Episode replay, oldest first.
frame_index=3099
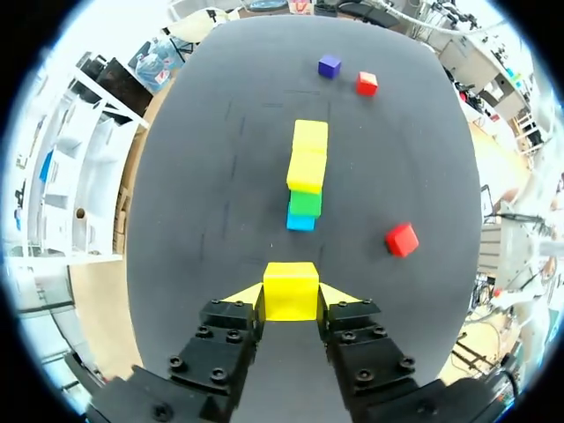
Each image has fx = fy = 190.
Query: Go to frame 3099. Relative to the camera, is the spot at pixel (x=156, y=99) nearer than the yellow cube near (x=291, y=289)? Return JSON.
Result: {"value": false}
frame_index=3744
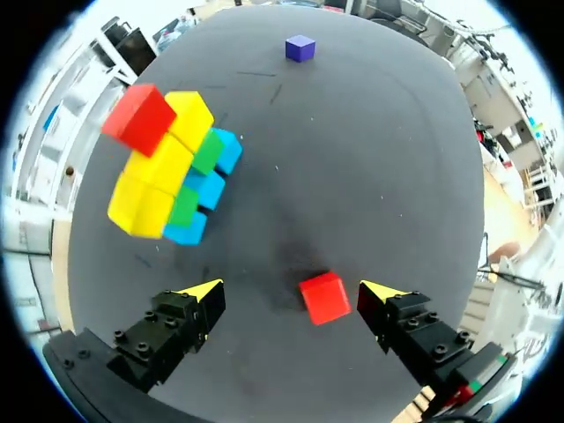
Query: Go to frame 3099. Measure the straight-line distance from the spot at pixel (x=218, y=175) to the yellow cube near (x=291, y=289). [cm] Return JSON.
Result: {"value_cm": 20.7}
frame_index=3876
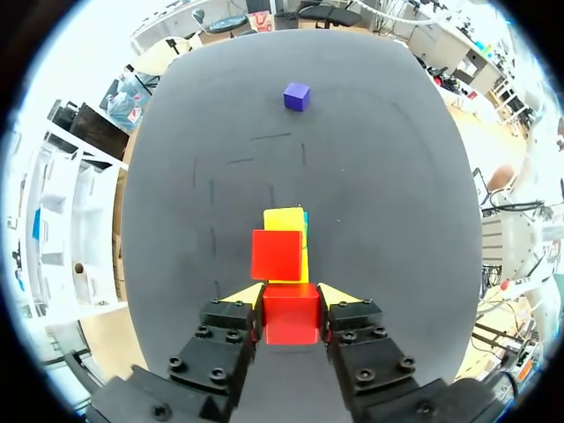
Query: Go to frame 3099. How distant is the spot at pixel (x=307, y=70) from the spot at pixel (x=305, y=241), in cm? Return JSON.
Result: {"value_cm": 30.0}
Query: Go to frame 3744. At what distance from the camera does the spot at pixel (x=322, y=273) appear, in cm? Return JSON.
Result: {"value_cm": 15.5}
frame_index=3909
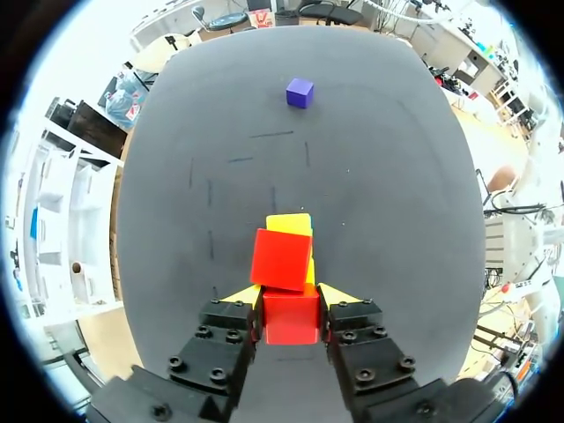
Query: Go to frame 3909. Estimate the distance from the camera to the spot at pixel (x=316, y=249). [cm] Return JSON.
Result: {"value_cm": 21.1}
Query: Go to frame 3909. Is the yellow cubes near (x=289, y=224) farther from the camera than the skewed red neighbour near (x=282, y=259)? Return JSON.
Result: {"value": true}
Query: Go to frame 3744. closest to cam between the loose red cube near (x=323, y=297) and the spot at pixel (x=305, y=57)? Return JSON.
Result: {"value": "loose red cube near (x=323, y=297)"}
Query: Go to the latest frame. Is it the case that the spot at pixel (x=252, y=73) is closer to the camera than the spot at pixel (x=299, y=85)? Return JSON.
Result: {"value": false}
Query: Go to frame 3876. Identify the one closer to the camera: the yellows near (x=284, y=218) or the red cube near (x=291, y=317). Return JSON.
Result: {"value": "red cube"}
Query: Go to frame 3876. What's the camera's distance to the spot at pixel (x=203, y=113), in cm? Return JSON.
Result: {"value_cm": 26.5}
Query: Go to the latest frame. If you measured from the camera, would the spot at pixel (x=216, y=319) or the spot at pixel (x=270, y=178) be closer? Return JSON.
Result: {"value": "spot at pixel (x=216, y=319)"}
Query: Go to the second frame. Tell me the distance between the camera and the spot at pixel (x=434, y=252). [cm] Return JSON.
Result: {"value_cm": 15.7}
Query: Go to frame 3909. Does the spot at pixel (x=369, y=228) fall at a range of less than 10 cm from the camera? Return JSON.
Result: {"value": false}
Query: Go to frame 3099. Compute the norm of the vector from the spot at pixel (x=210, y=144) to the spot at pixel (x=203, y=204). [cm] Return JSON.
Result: {"value_cm": 9.7}
